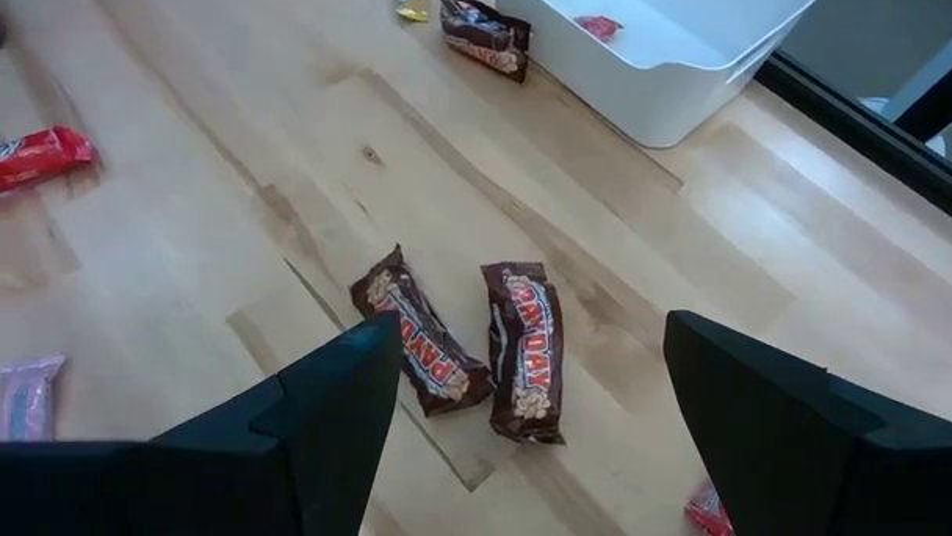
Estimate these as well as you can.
Q: Scanning the image from left to right, is the red candy @ (54, 151) passed before the brown PayDay bar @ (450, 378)?
A: yes
Q: Would the left arm have the shorter reach to the red candy @ (54, 151), if arms stood at the photo's left and right edges?
A: yes
Q: After mirroring the image top-to-bottom, which would appear higher, the brown PayDay bar or the red candy @ (54, 151)?
A: the brown PayDay bar
